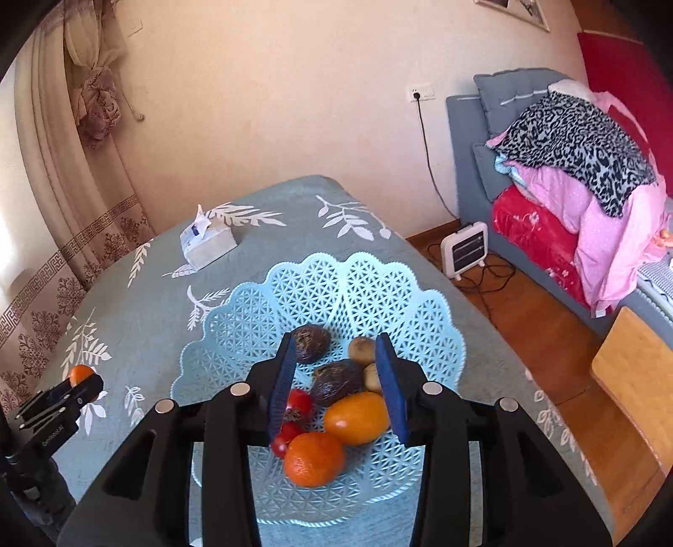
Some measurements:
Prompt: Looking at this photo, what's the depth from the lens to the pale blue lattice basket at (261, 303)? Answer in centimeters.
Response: The camera is 24 cm from the pale blue lattice basket at (261, 303).

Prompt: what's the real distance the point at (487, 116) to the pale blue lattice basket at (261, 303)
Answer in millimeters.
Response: Estimated: 1510 mm.

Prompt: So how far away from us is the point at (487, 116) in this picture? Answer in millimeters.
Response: It's roughly 1034 mm from the lens.

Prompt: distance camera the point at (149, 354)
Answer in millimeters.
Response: Around 279 mm.

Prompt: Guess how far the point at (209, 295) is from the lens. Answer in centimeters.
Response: 34 cm, roughly.

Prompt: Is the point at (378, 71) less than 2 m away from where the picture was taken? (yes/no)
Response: yes

